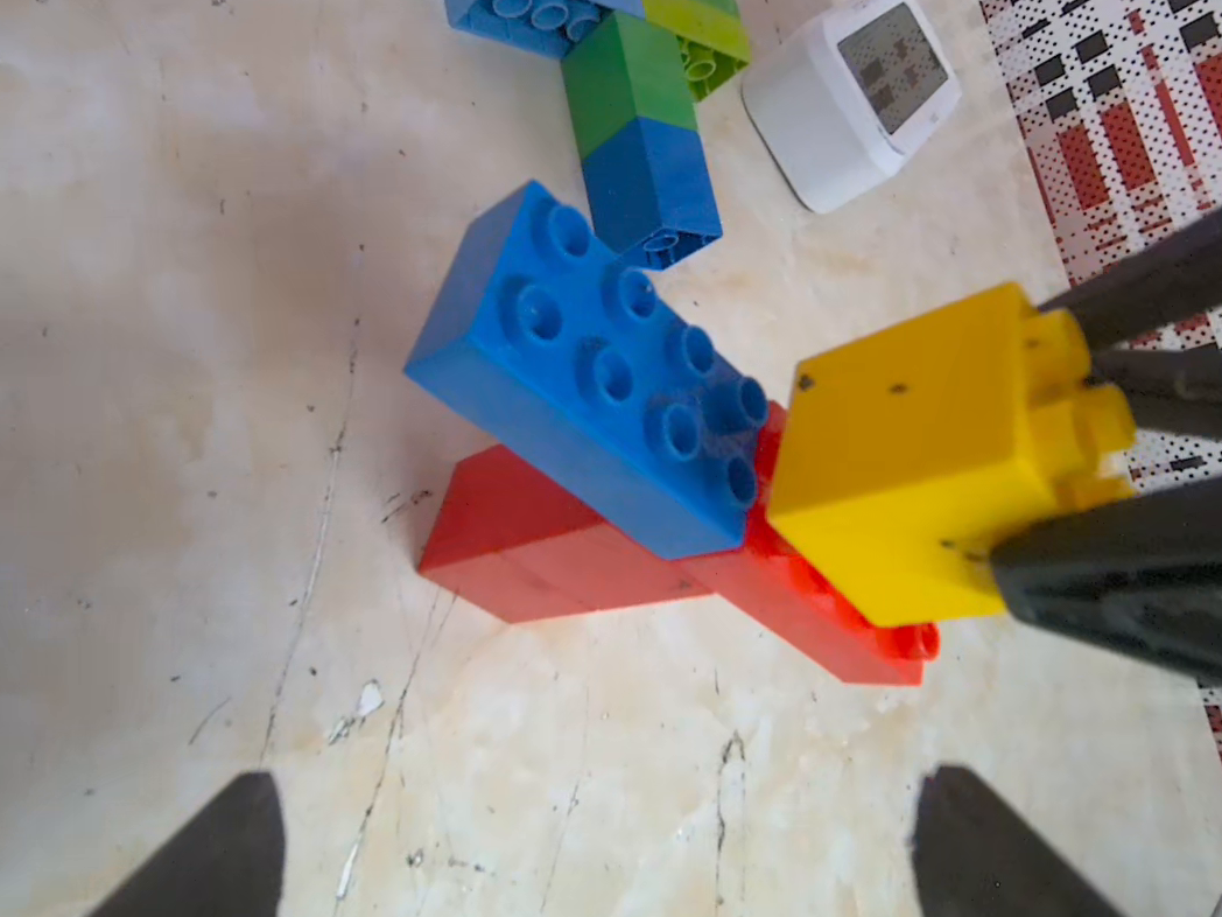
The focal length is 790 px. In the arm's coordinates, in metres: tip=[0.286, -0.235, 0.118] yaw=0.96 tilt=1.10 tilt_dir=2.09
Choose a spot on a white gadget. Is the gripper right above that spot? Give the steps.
White gadget: pixel (861, 89)
Where the gripper would land: (280, 804)
Gap right in the image ≈ 0.188 m
Gap up in the image ≈ 0.263 m
Image right, in the arm's axes = (cos(yaw), sin(yaw)) = (cos(0.96), sin(0.96)) = (0.574, 0.819)
Image up, in the arm's axes = (-sin(yaw), cos(yaw)) = (-0.819, 0.574)
Move = gap right × image right + gap up × image up = 0.188 × (0.574, 0.819) + 0.263 × (-0.819, 0.574) = (-0.107, 0.305) m
Goal = tip + move = (0.286, -0.235) + (-0.107, 0.305) = (0.179, 0.070) m
Distance to move = √((-0.107)² + 0.305²) = 0.323 m
Lined up (within 0.02 m)? 0.323 ≥ 0.02, so no
